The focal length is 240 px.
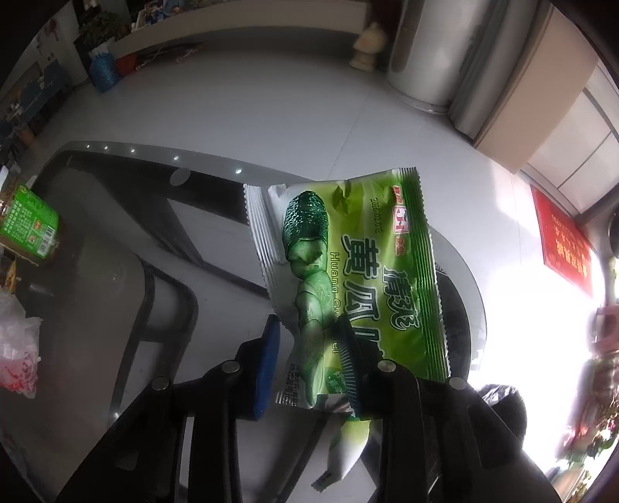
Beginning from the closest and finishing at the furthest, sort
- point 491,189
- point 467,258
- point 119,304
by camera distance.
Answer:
1. point 119,304
2. point 467,258
3. point 491,189

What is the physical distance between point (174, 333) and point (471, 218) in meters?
0.990

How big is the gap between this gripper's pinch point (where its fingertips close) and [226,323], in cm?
49.0

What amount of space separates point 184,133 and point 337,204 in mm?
1023

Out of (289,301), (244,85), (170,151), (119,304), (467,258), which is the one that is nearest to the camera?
(289,301)

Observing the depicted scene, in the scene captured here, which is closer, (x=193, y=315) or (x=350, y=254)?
(x=350, y=254)

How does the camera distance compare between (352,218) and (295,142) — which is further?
(295,142)

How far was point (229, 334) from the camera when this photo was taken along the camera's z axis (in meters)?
0.550

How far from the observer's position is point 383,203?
0.125 metres

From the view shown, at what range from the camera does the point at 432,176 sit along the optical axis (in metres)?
0.746

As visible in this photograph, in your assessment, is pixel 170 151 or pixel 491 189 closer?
pixel 170 151

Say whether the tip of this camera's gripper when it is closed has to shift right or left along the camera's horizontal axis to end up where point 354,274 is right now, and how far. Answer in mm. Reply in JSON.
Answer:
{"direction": "right", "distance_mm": 22}

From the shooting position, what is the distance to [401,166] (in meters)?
0.752

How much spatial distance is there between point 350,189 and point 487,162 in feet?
3.771

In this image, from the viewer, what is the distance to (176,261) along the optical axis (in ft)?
2.002

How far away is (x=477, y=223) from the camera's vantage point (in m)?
0.687

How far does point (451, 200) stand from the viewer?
2.339ft

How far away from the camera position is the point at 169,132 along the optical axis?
82.5 centimetres

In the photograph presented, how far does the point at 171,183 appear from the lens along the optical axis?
0.171 meters

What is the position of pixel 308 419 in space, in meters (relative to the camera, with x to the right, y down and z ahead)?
(0.001, 0.376, 0.484)

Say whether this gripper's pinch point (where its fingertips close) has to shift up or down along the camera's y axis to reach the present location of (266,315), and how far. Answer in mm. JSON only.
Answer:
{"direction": "down", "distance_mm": 92}

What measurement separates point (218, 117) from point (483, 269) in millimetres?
1186

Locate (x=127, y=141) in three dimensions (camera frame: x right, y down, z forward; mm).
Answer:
(-924, -617, 829)

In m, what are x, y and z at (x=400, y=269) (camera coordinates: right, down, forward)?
(0.048, 0.003, 0.119)

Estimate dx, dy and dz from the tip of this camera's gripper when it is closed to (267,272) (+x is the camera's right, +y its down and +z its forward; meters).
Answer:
(-0.021, -0.032, -0.013)

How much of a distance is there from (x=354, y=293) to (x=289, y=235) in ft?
0.141

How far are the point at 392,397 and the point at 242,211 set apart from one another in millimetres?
159
